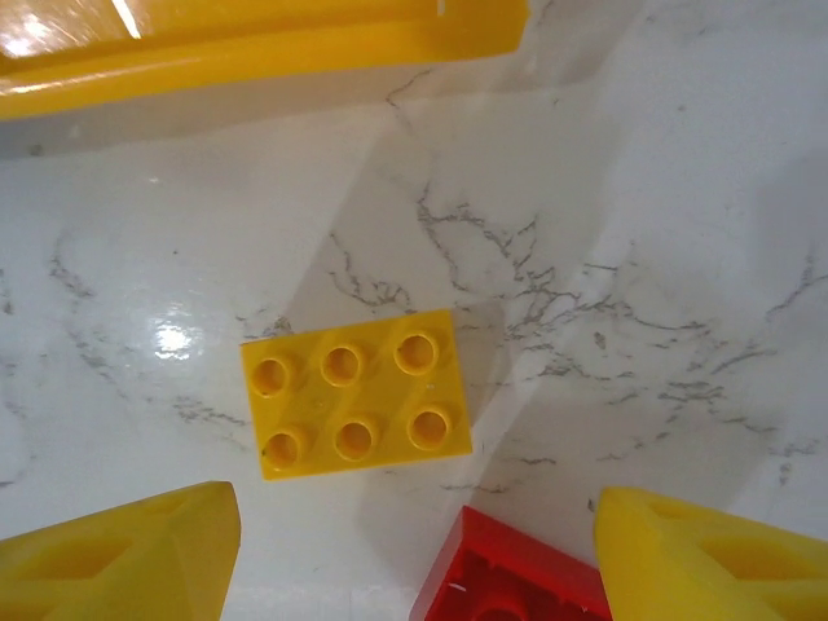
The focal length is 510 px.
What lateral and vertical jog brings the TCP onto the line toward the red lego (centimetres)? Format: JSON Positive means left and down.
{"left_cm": -1.6, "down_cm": 2.4}
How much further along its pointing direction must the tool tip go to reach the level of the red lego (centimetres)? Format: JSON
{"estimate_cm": 0.5}
